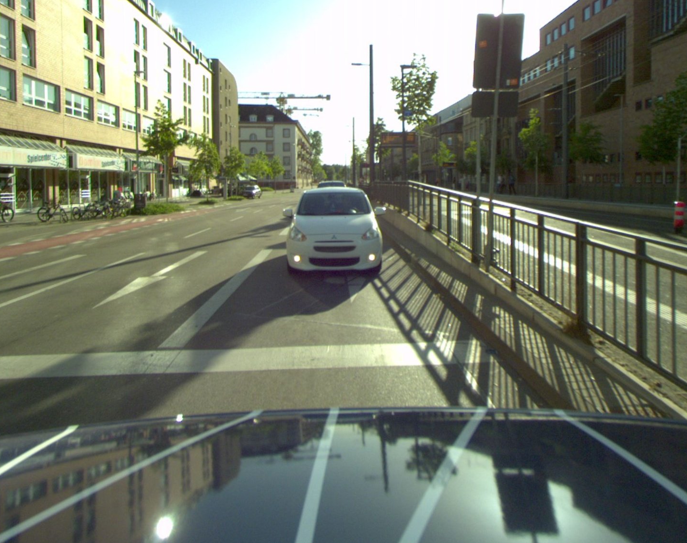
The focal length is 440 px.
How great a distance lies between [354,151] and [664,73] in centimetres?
2929

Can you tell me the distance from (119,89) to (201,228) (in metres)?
23.8

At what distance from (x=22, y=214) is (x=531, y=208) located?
94.5ft

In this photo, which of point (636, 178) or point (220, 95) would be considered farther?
point (220, 95)

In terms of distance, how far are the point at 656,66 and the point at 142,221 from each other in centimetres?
4112

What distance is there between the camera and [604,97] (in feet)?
145

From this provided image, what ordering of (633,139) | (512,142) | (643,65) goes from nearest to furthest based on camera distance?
(633,139), (643,65), (512,142)

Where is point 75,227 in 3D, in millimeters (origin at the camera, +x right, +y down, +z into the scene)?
(-12041, -1966, 19313)

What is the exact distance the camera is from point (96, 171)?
106 feet

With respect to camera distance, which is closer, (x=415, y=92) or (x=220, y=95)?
(x=415, y=92)

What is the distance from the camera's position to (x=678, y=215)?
432 inches

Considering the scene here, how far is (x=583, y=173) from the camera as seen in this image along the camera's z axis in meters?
46.8

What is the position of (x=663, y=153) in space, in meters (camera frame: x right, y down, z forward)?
(23.35, -8.66, 31.37)

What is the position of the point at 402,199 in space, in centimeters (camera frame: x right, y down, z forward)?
(176, -215, 1292)

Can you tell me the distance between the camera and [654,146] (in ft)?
101

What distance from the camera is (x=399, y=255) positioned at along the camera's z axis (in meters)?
9.74

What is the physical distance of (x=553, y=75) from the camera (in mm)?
50874

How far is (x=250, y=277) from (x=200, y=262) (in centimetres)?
223

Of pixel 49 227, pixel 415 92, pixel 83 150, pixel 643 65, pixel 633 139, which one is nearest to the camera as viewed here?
pixel 415 92

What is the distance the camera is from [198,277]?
8.28m

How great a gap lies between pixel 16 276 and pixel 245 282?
16.2ft

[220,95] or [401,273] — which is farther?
[220,95]

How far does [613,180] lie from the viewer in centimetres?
4211
